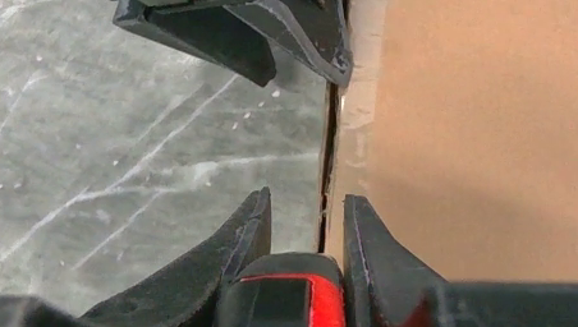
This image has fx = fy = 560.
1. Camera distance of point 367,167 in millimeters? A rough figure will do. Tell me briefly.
Roughly 241 millimetres.
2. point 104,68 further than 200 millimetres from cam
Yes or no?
Yes.
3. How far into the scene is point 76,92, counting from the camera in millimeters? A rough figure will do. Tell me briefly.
Somewhere near 321 millimetres.
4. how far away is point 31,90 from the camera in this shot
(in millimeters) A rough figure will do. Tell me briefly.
Close to 322 millimetres.
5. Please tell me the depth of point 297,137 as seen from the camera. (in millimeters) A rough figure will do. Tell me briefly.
Depth: 312 millimetres.
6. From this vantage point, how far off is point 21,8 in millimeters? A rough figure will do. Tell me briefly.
334 millimetres.
